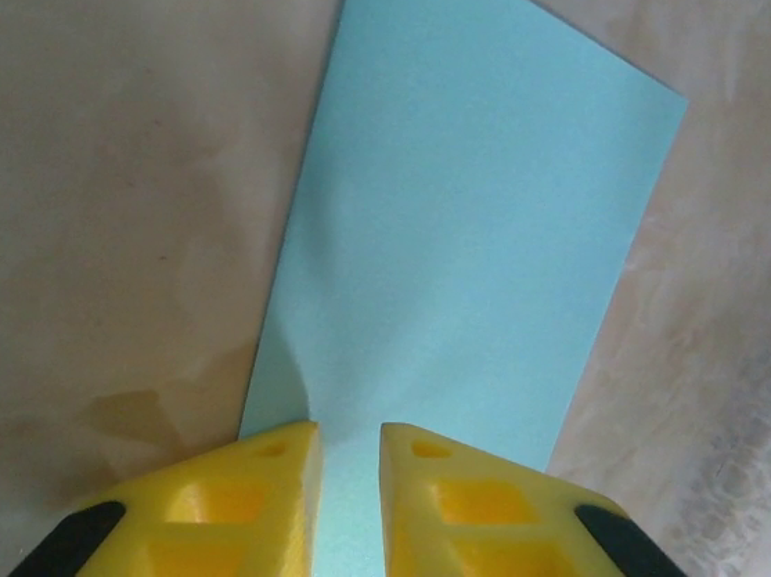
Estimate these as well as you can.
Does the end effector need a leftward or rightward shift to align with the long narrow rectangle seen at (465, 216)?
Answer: Right
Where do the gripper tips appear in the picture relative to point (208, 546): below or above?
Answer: Above
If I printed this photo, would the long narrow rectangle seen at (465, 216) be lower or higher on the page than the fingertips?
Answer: Higher
